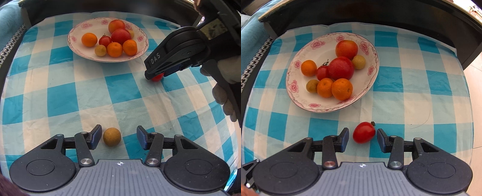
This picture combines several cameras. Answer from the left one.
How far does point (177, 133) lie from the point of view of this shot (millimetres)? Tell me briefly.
Measured from the camera, point (177, 133) is 183 mm away.

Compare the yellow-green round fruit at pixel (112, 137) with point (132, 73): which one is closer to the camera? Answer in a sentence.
Between the yellow-green round fruit at pixel (112, 137) and point (132, 73), the one more in the foreground is the yellow-green round fruit at pixel (112, 137).

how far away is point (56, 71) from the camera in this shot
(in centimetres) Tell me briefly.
Point (56, 71) sits 19.6 cm from the camera.

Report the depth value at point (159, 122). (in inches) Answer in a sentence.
From the viewpoint of this photo, point (159, 122) is 7.4 in away.

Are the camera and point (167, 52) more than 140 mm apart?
No

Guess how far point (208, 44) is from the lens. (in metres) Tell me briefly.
The distance between the lens and point (208, 44) is 0.088 m.

